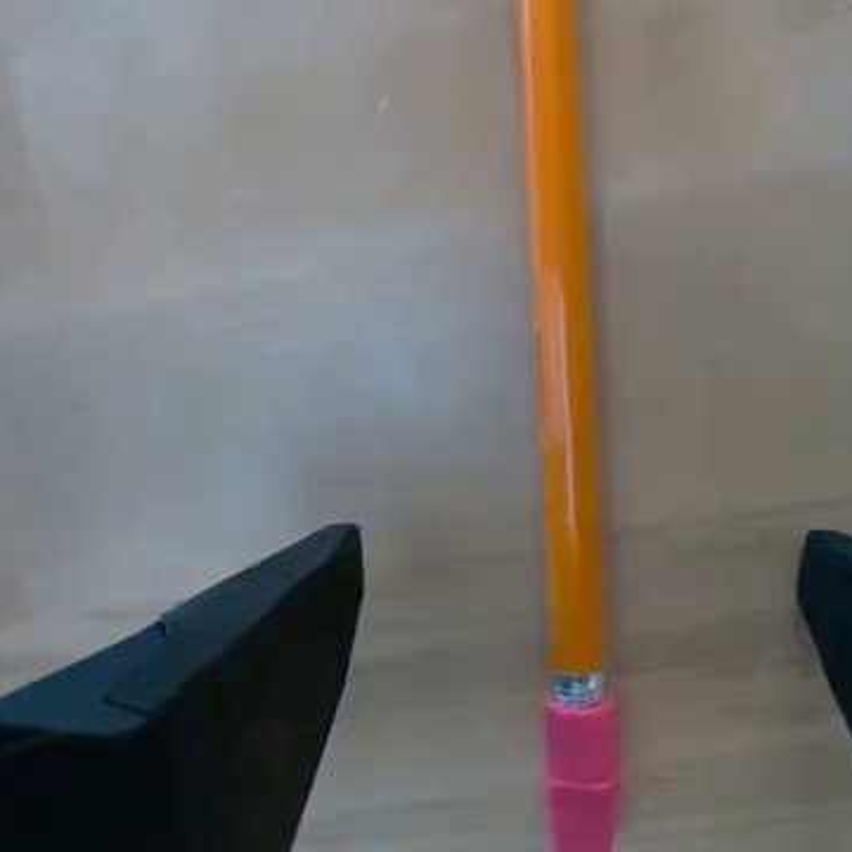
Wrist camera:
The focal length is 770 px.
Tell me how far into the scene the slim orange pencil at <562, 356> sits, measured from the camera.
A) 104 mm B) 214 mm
A
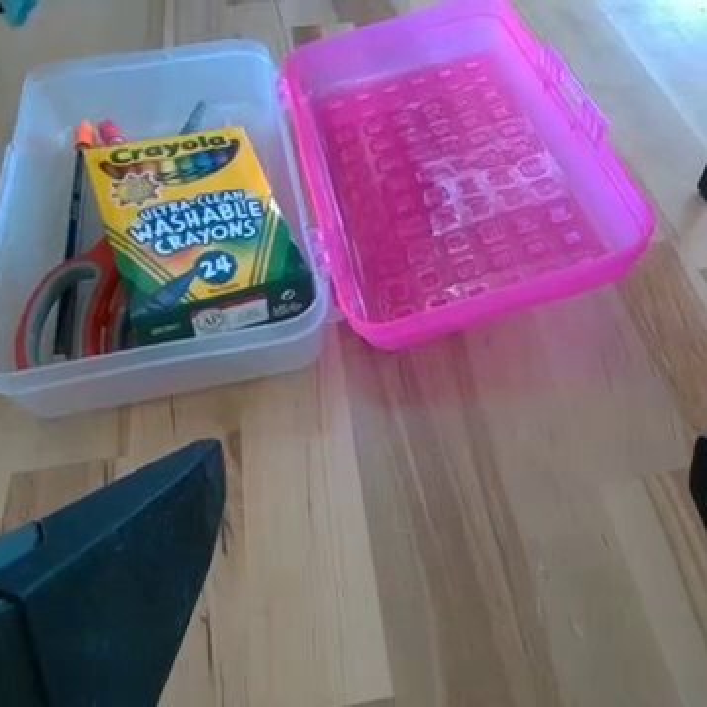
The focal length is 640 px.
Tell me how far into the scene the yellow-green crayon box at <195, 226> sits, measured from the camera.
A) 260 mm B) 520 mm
A
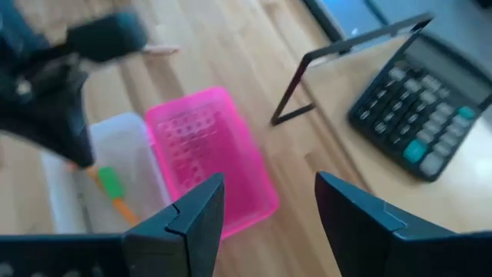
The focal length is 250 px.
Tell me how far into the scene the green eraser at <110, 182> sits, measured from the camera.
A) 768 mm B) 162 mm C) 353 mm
C
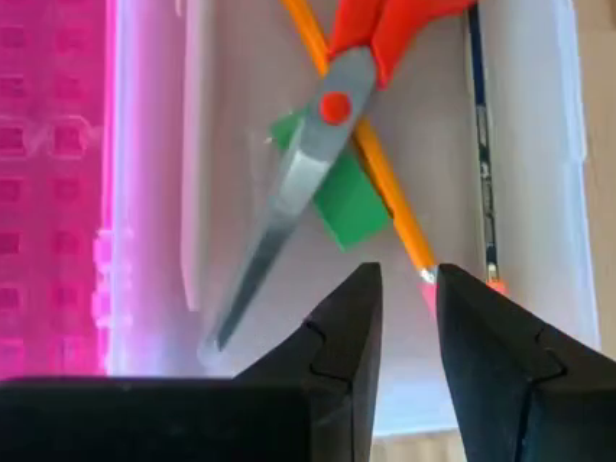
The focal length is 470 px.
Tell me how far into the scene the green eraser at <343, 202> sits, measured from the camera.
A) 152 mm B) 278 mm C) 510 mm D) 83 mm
A
